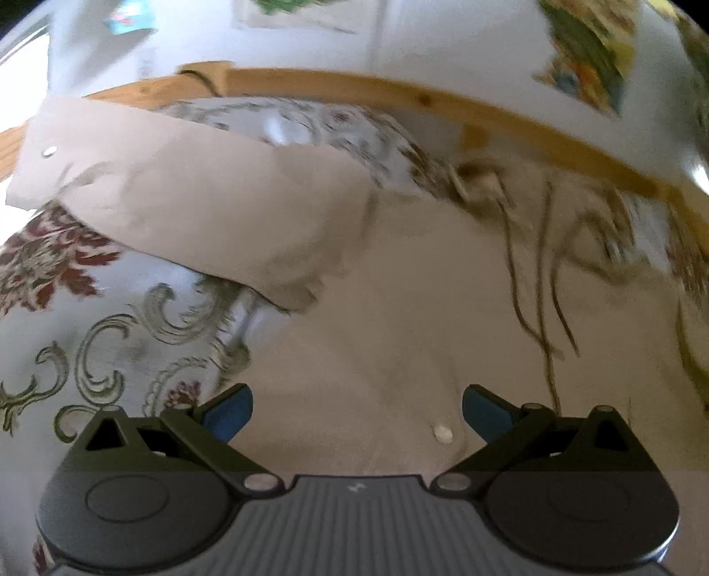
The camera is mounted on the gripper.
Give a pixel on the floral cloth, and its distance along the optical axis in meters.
(111,327), 0.206 m
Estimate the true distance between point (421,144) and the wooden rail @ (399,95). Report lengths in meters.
Straight line: 0.103 m.
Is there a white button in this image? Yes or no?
yes
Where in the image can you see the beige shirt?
(399,311)
